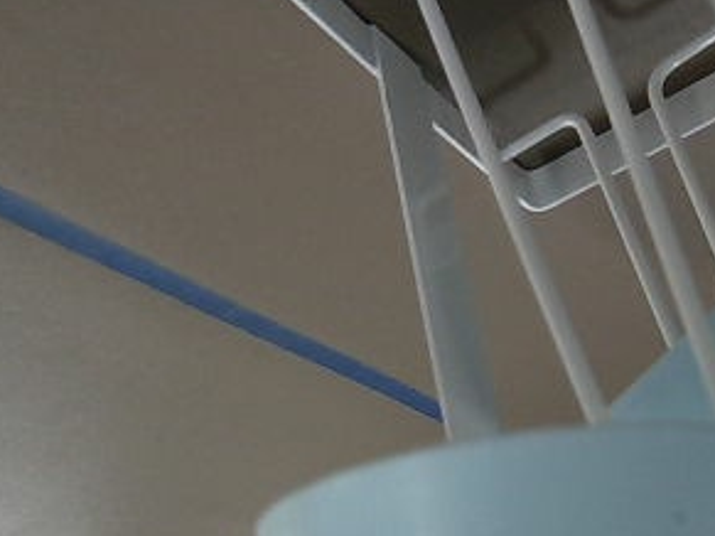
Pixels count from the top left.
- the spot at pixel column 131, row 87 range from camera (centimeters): 28.3
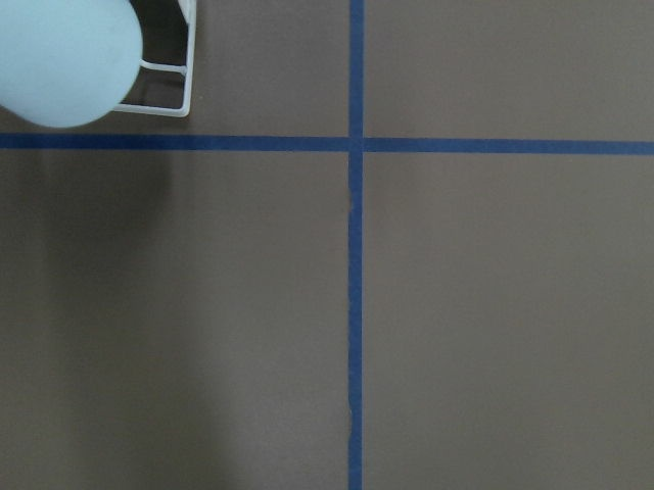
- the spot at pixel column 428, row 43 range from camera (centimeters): 32.5
